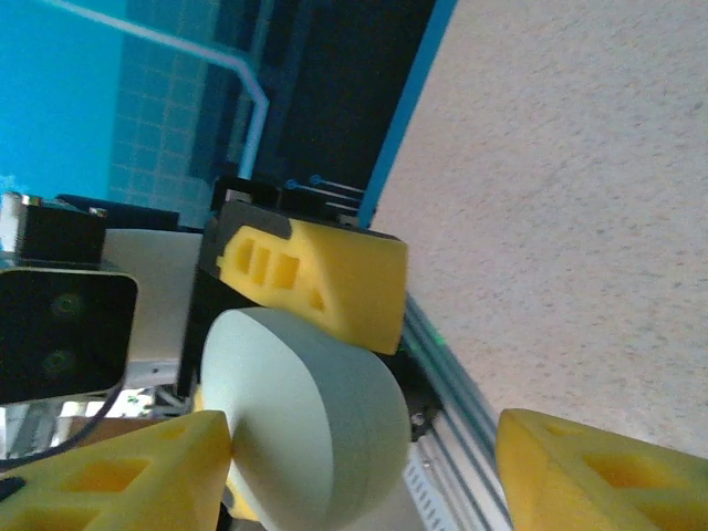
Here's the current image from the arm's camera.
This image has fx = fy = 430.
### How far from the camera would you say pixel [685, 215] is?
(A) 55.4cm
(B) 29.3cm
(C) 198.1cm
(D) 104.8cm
(B) 29.3cm

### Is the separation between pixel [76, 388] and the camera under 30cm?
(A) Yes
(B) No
(A) Yes

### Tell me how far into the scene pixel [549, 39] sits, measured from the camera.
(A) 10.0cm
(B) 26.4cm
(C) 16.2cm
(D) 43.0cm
(D) 43.0cm

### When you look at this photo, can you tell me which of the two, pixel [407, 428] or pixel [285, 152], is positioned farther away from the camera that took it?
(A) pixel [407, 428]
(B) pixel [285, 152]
(B) pixel [285, 152]

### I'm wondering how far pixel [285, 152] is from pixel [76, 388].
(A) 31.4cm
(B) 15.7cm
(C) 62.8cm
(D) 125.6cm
(C) 62.8cm

